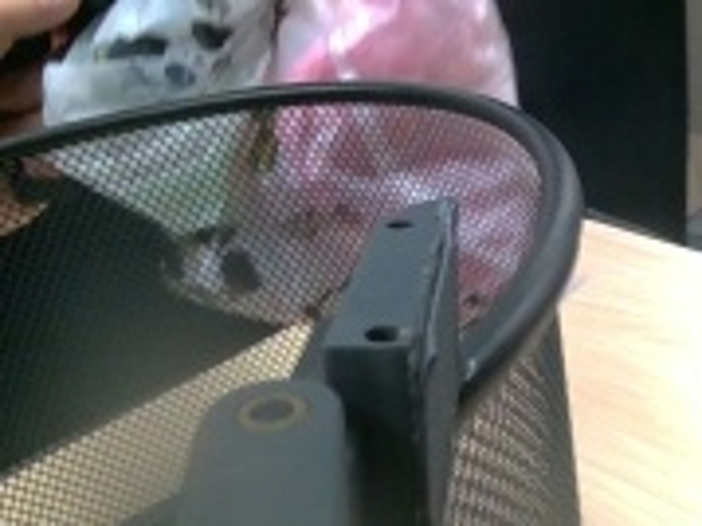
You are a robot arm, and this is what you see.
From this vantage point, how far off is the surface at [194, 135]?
289 mm.
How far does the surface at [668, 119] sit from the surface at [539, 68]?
303 mm.
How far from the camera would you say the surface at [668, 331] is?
553 mm.
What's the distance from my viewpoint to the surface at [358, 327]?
77 mm.
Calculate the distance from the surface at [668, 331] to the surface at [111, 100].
389 mm.
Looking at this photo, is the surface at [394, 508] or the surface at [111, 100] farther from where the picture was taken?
The surface at [111, 100].
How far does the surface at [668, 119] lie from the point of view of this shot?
1484 mm.
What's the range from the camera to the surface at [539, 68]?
1366 mm.
